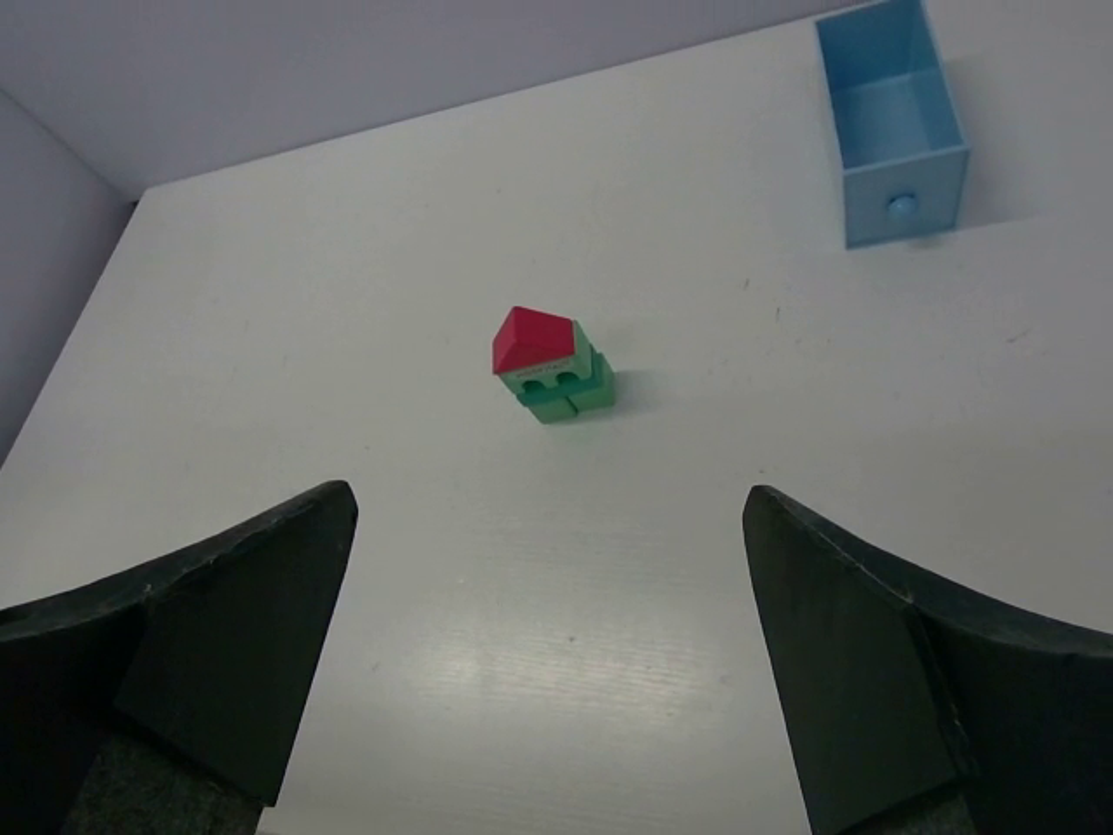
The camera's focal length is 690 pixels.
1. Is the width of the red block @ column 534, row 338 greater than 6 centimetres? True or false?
false
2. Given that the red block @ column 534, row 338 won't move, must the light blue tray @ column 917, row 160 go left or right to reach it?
left
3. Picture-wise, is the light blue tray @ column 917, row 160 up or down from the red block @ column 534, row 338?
up
